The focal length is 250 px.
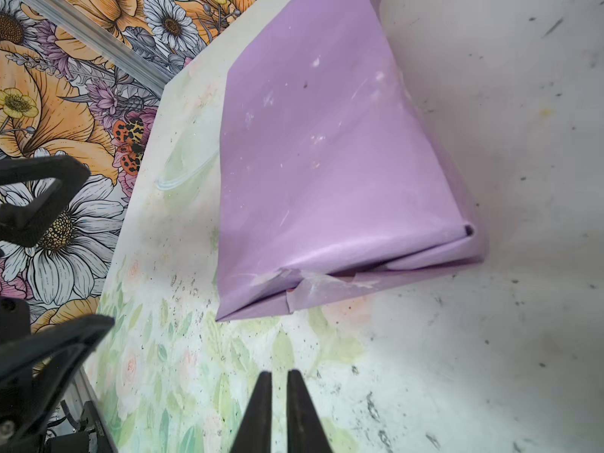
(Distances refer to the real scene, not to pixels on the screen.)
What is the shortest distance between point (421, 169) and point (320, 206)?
0.04 meters

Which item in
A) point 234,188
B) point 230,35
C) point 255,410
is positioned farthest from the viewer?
point 230,35

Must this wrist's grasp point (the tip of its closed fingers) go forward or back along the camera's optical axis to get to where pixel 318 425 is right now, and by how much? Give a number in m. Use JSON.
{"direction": "back", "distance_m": 0.025}

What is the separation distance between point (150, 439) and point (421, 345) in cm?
35.0

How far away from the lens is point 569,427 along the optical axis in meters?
0.12

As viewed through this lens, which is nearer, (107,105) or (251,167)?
(251,167)

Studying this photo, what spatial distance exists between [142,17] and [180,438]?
76.5 centimetres

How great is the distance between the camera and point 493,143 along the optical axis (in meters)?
0.17

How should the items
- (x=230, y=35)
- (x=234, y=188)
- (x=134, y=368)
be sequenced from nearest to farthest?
(x=234, y=188)
(x=134, y=368)
(x=230, y=35)

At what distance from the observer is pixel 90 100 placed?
0.61m

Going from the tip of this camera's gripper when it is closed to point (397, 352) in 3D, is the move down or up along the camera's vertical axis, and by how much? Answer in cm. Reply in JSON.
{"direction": "down", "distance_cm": 1.9}

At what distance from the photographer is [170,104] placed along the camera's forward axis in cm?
61.5

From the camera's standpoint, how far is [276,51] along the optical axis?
19.5 centimetres

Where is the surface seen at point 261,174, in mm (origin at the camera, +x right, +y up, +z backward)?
(-27, 31, -163)

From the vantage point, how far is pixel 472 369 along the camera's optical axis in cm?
13.9

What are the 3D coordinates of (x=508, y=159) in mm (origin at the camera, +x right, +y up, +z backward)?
(116, 35, -159)

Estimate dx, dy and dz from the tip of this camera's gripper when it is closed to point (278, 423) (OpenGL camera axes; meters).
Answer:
(-0.009, -0.092, -0.103)

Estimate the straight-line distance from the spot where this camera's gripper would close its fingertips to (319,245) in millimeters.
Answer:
55

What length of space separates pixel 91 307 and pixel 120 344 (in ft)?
0.93

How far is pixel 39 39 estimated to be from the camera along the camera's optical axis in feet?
1.78

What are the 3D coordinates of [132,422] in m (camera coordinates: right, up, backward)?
(-0.244, -0.264, -0.329)

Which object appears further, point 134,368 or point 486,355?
point 134,368

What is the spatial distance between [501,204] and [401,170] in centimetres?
8.7

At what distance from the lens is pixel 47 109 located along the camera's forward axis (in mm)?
550

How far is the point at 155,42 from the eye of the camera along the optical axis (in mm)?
628

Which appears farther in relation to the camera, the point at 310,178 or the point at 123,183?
the point at 123,183

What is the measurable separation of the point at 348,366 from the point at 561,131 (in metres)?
0.17
